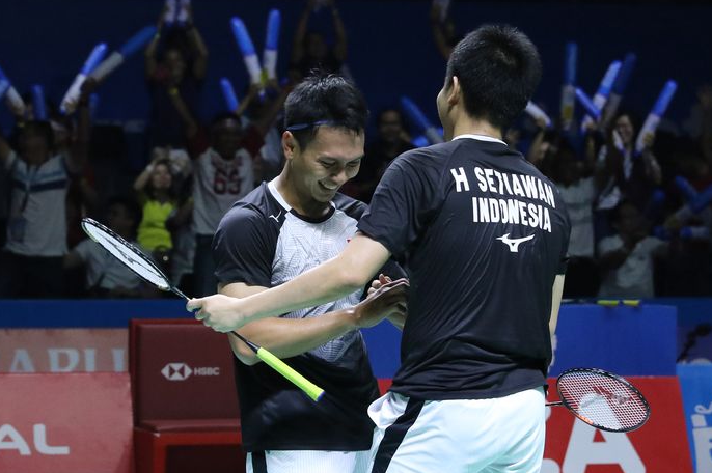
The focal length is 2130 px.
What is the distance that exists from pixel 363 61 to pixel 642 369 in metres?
9.91

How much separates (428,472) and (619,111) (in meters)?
14.9

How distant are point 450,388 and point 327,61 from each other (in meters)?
13.0

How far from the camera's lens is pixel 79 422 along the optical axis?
35.8ft

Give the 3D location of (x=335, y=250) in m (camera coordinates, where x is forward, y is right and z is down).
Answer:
(6.30, -0.06, 0.04)

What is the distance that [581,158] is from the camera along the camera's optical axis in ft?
62.4

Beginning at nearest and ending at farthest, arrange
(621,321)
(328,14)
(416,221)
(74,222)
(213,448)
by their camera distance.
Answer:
(416,221) → (213,448) → (621,321) → (74,222) → (328,14)

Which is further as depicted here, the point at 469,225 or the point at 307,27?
the point at 307,27

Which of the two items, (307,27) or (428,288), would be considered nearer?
(428,288)

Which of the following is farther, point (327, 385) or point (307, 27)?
point (307, 27)

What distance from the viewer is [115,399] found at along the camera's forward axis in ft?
36.4

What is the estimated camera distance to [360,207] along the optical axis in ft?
21.6

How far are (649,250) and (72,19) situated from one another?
6.38 metres

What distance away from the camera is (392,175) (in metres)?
5.31

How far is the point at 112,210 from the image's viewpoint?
1631 cm

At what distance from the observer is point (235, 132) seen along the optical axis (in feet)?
54.7

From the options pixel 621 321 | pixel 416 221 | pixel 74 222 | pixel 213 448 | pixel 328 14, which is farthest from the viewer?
pixel 328 14

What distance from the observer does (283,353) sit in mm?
6010

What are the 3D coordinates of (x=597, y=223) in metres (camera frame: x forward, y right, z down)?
(18.16, 2.05, -0.11)

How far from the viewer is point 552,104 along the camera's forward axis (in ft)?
73.1

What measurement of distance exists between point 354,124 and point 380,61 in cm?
1621

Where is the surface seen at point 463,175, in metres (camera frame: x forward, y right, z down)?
(5.38, 0.27, -0.15)

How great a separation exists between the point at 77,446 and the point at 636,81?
1295 cm
